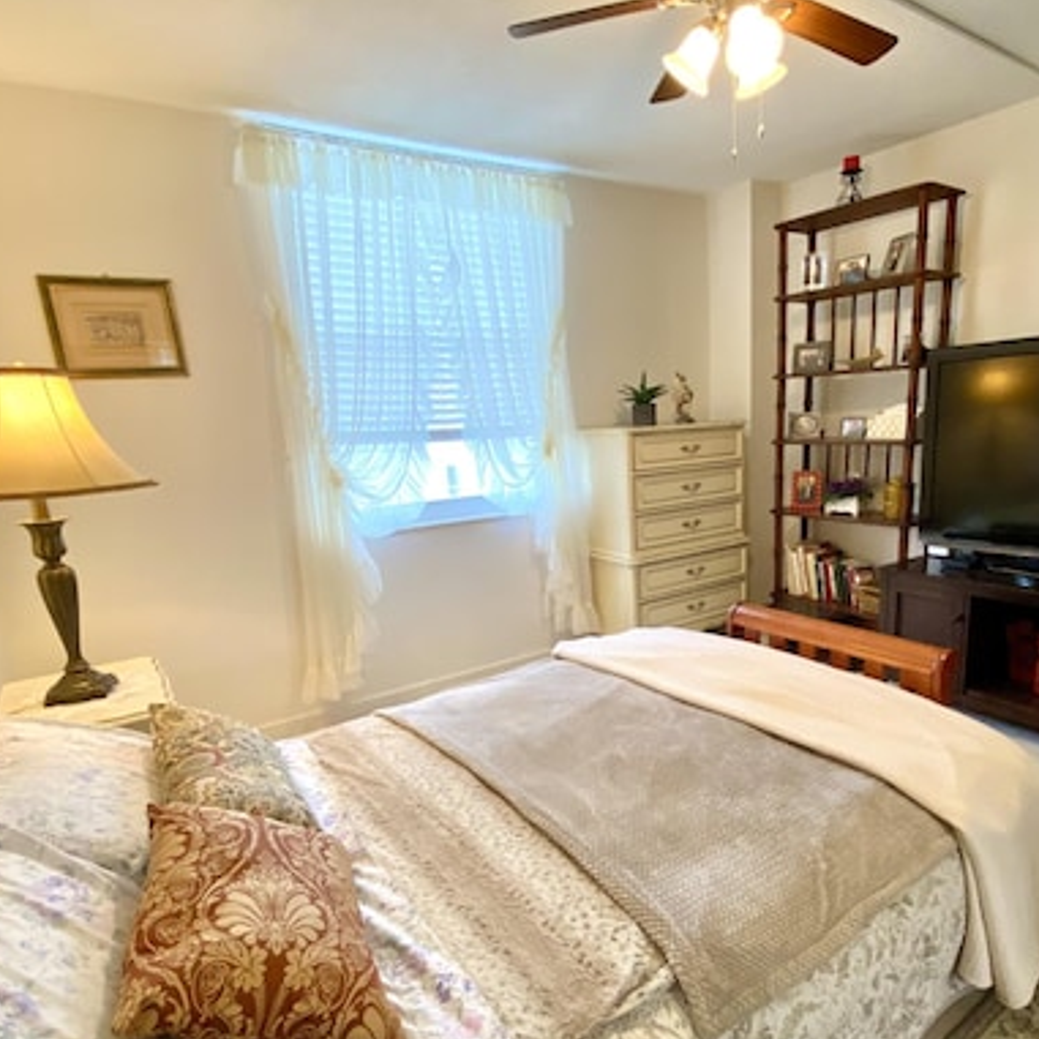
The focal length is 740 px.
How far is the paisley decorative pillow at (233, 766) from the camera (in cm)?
133.6
